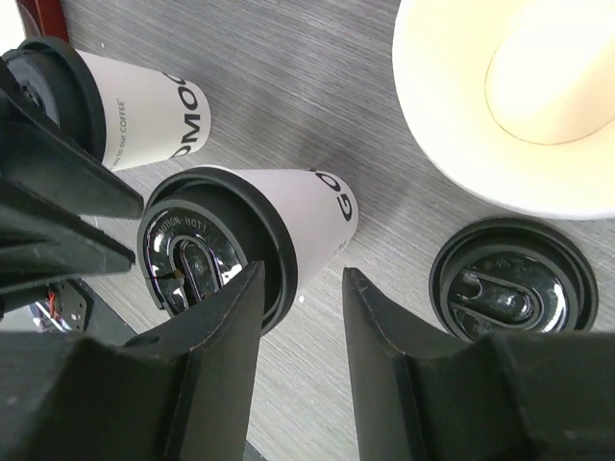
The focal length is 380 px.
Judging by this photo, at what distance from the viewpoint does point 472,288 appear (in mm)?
219

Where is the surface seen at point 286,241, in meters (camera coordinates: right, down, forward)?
(-0.010, 0.005, 0.163)

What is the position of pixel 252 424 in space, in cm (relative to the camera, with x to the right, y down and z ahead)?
(-5.7, 19.6, 37.8)

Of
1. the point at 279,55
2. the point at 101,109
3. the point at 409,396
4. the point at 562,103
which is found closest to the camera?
the point at 409,396

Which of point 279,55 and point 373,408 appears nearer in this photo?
point 373,408

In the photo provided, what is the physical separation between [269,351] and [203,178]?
0.717 feet

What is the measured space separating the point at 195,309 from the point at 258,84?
225 millimetres

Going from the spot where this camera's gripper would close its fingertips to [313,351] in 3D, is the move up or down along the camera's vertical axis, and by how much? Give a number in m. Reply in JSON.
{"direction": "down", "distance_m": 0.083}

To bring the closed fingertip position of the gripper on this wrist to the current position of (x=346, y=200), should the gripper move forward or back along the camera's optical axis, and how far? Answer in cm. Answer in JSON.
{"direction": "forward", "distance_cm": 9.6}

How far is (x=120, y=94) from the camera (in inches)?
9.14

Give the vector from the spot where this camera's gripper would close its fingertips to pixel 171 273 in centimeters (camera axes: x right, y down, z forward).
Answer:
(-6.4, 0.3, 3.2)

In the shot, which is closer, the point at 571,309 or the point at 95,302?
the point at 571,309

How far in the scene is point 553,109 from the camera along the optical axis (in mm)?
181

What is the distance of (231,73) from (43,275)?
194 mm

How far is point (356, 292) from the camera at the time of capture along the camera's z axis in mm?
112

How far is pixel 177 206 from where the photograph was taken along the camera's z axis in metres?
0.16

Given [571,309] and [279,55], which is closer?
[571,309]

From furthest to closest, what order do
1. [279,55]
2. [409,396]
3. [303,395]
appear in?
[303,395] → [279,55] → [409,396]

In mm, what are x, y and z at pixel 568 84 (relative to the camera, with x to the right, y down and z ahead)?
(123, -69, 177)

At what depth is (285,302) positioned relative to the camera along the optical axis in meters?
0.17

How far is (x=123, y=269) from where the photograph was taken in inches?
7.50

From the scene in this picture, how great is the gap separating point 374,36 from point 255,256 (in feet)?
0.54

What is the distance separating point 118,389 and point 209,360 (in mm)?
26

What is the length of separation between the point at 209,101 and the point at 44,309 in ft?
1.43

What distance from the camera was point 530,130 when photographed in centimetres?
18.7

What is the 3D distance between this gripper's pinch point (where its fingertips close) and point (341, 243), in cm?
8.6

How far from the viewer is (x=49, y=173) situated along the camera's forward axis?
19.4cm
